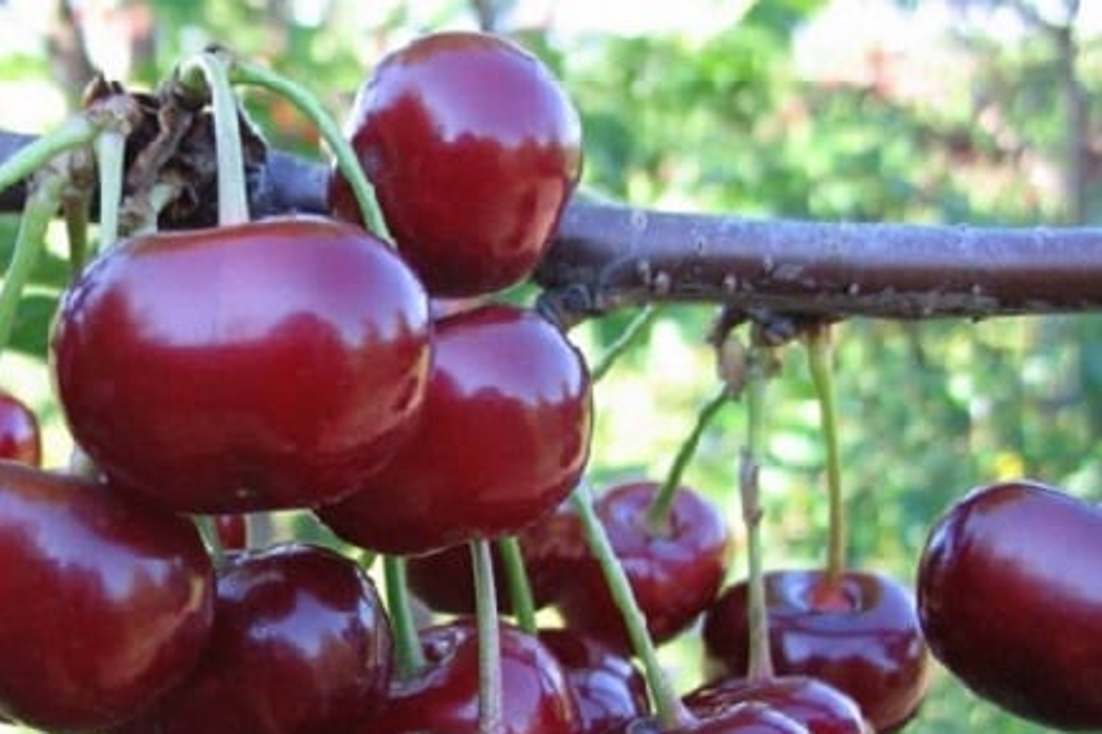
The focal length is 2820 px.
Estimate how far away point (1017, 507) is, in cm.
22.6
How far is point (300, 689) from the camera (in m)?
0.204
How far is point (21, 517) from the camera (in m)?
0.190
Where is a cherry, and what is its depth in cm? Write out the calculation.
Location: (244, 363)
Edge pixels: (57, 380), (429, 345)
Size in the image = √((429 - 57)² + (380 - 345)²) = 374 px
True size ≈ 2.4 cm
Depth = focal length · true size / size in the image = 2820 · 2.4 / 374 = 18.1 cm
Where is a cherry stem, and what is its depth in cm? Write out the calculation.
Location: (756, 515)
Edge pixels: (753, 345), (758, 679)
Size in the image = √((758 - 753)² + (679 - 345)²) = 334 px
True size ≈ 2.9 cm
Depth = focal length · true size / size in the image = 2820 · 2.9 / 334 = 24.5 cm
